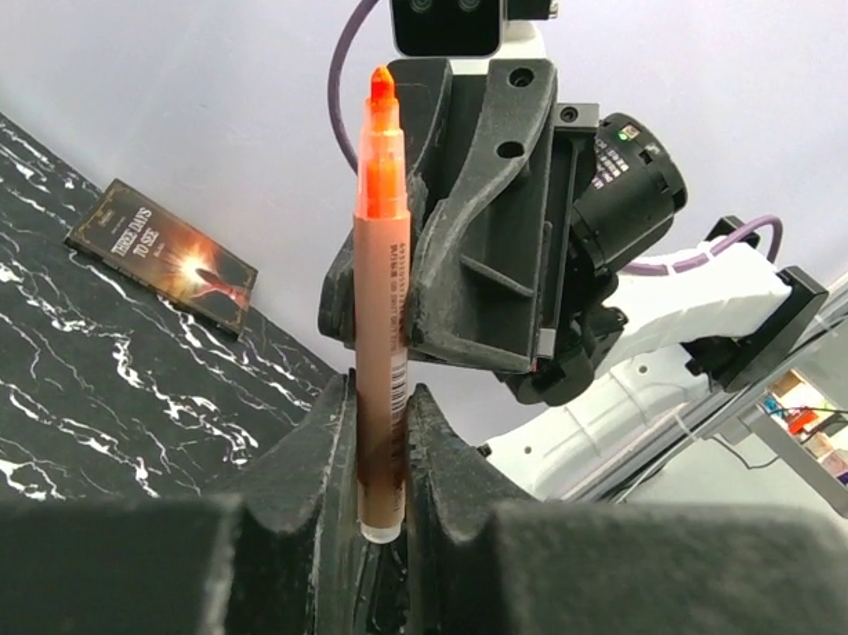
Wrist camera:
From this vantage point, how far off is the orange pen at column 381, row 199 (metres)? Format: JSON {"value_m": 0.106}
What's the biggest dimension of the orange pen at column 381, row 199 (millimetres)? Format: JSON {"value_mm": 95}
